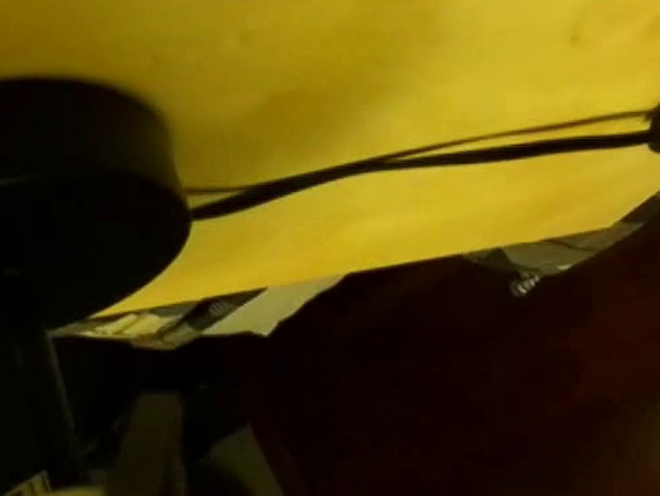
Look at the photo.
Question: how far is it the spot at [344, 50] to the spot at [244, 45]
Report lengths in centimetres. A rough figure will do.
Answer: 4 centimetres

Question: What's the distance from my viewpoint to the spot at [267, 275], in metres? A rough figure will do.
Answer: 0.49 metres

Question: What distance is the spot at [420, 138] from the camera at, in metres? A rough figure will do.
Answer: 0.41 metres

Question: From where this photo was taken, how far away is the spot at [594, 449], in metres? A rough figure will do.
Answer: 1.66 metres

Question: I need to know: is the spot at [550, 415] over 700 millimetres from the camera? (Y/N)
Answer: Y

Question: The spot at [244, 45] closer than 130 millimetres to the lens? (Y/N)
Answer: N

